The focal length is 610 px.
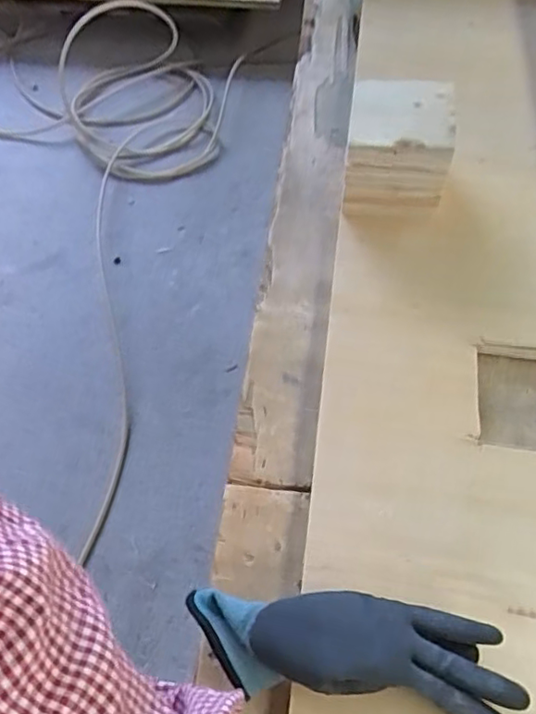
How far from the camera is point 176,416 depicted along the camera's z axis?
1226mm

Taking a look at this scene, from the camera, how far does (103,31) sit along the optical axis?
2.07m

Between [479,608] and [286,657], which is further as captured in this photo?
[479,608]

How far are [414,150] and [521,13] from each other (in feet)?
1.38

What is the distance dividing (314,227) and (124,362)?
2.487 ft

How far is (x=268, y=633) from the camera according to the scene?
0.36 m

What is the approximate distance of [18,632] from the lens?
0.20 m

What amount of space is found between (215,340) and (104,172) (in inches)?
23.94

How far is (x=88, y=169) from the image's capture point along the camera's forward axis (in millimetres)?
1620

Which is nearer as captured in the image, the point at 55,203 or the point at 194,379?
the point at 194,379

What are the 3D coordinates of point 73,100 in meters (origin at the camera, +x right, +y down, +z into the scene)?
(-0.515, -0.671, 1.686)

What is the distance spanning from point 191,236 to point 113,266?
0.20 meters

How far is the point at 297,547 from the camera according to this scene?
0.44m

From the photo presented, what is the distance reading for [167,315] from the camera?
1.38 meters

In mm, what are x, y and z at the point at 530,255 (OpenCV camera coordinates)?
(245, -92, 591)

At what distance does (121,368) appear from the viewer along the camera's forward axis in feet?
4.23

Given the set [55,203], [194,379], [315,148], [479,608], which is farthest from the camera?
[55,203]

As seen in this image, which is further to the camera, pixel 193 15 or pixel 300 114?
pixel 193 15

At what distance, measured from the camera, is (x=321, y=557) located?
0.42 metres

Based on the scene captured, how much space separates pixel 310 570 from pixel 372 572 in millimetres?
44

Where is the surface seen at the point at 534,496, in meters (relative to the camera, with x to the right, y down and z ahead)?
(0.200, 0.105, 0.455)

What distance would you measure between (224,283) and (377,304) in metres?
0.88

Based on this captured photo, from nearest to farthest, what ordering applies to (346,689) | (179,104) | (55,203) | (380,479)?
1. (346,689)
2. (380,479)
3. (55,203)
4. (179,104)
